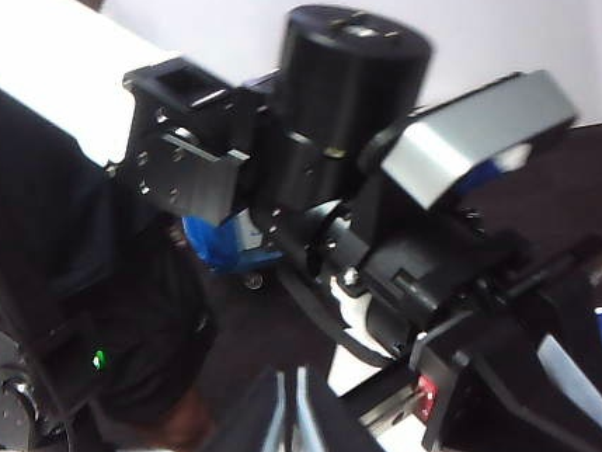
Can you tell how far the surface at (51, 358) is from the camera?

472mm

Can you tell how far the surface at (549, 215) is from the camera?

2266mm

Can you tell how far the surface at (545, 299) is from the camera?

232mm

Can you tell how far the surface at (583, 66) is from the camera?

2695mm

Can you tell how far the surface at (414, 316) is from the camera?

245mm

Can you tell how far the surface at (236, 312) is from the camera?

2263mm

